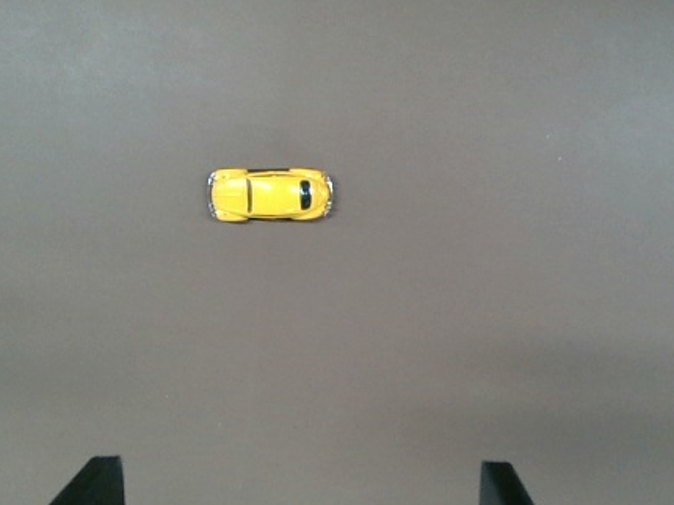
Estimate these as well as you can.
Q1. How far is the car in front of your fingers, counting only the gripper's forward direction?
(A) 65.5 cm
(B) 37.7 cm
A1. (B)

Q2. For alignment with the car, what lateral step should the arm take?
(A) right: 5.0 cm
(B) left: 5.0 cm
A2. (B)

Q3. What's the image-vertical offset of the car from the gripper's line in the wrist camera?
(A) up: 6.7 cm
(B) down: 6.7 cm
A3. (A)

